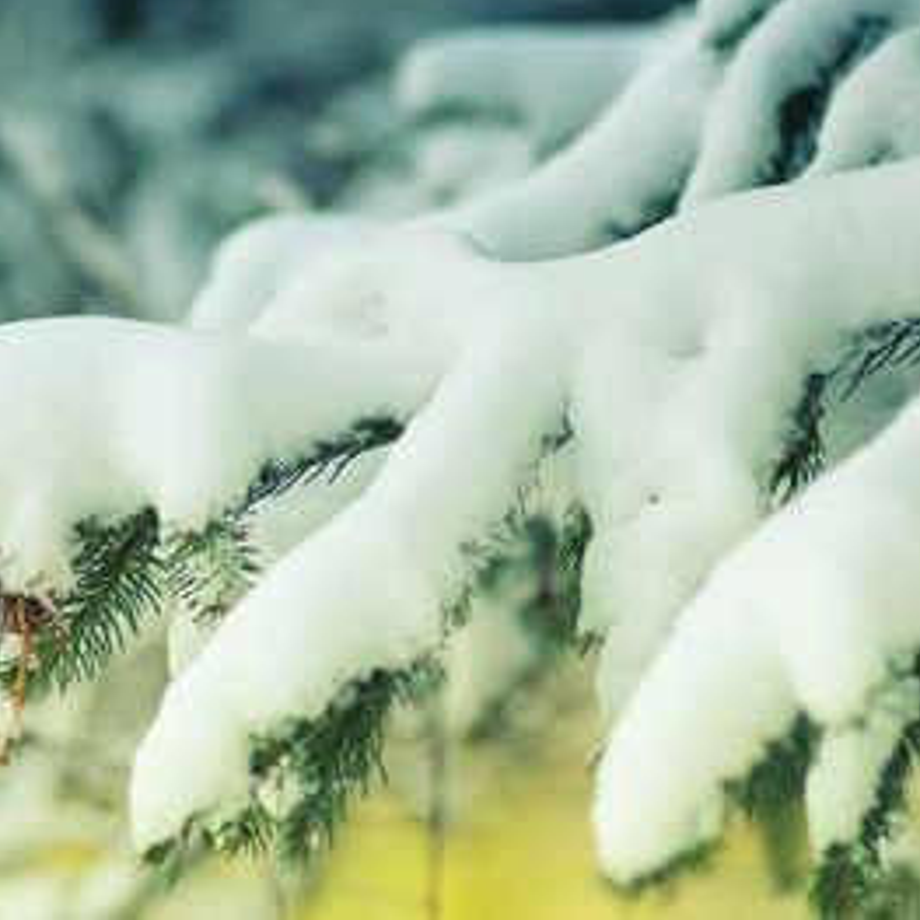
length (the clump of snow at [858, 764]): 0.056 meters
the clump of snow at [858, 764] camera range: 0.418 meters
